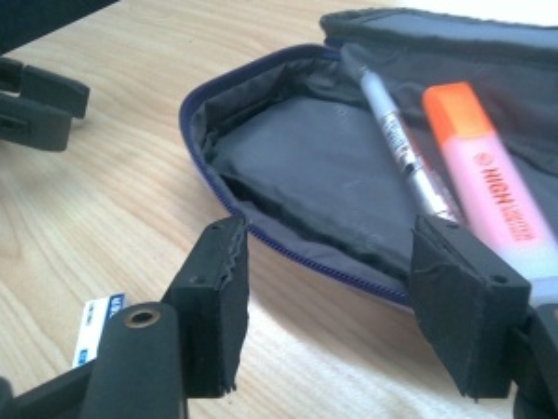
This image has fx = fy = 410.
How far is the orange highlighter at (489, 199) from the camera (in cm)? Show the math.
Actual span ≈ 2.5 cm
Edge pixels: (465, 214), (521, 182)
Apparent span = √((521 − 465)² + (214 − 182)²) = 64 px
Depth = focal length × actual span ÷ apparent span = 410 × 2.5 ÷ 64 = 16.0 cm
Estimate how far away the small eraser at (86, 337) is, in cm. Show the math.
Actual span ≈ 3.0 cm
Edge pixels: (72, 363), (109, 296)
Apparent span = √((109 − 72)² + (363 − 296)²) = 77 px
Depth = focal length × actual span ÷ apparent span = 410 × 3.0 ÷ 77 = 16.0 cm
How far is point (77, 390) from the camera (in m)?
0.06
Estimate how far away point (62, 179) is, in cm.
25.1
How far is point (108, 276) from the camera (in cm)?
19.3
